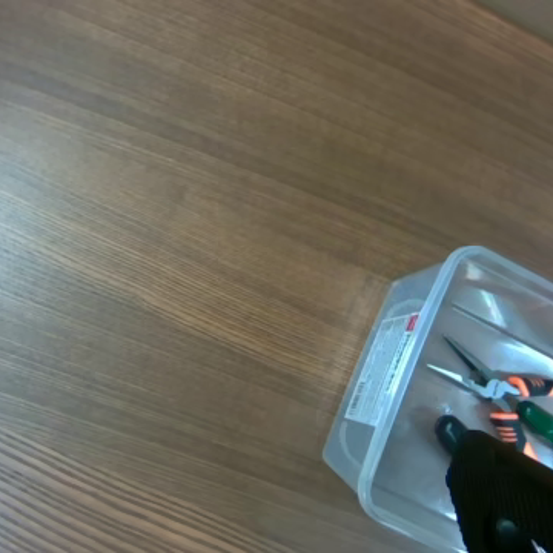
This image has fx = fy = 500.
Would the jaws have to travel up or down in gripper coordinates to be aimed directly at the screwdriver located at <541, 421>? down
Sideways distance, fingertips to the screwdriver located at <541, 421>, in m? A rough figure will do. 0.26 m right
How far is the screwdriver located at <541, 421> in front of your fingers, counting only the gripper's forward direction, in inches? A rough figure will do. about 10 in
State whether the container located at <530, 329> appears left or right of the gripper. right
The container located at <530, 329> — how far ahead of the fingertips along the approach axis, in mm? about 294 mm
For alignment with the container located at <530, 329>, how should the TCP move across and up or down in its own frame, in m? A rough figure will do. 0.27 m right; 0.16 m down
